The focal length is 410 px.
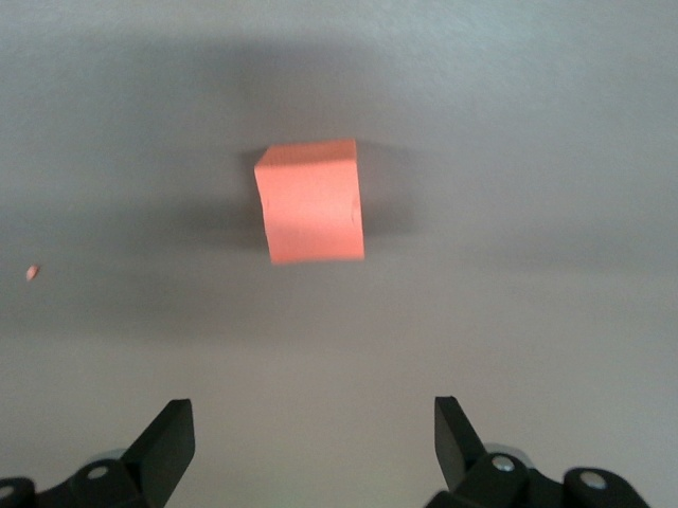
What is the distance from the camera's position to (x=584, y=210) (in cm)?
29.9

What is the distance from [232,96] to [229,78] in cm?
1.1

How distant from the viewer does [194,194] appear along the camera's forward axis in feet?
1.007

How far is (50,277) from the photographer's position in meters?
0.346

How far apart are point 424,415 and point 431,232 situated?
0.640 ft

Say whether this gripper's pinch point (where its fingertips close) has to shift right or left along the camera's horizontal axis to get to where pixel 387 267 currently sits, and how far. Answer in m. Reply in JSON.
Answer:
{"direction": "right", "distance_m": 0.047}

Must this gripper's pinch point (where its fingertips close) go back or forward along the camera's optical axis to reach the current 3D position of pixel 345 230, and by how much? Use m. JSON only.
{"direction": "forward", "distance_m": 0.092}

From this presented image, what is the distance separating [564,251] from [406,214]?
12.7cm

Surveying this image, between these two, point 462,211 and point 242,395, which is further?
point 242,395

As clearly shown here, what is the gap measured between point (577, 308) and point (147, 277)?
1.177ft

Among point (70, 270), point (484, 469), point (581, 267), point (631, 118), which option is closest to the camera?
point (484, 469)

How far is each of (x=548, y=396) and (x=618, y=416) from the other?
75 mm

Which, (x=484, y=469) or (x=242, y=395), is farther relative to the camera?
(x=242, y=395)

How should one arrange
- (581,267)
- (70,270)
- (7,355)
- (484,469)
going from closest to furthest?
1. (484,469)
2. (581,267)
3. (70,270)
4. (7,355)

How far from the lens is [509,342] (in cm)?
35.5

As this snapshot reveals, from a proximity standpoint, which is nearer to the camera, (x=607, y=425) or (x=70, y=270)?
(x=70, y=270)

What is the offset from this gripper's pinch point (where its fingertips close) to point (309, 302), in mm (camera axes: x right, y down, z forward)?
(-16, -21, 181)

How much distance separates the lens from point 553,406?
15.25 inches

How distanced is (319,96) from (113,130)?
14.8 centimetres

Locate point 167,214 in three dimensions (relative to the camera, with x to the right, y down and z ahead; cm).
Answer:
(-13.4, -3.2, 31.5)

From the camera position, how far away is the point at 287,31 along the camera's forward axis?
0.839 feet

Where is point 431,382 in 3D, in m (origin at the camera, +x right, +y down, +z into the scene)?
(0.083, 0.118, 0.380)

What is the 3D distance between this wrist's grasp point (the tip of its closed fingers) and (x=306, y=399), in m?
0.246

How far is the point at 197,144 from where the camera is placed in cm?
29.0

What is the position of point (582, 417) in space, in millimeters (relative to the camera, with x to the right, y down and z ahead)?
(232, 157, 392)

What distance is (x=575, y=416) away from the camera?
1.285 feet

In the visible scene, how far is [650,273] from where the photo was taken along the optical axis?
0.320m
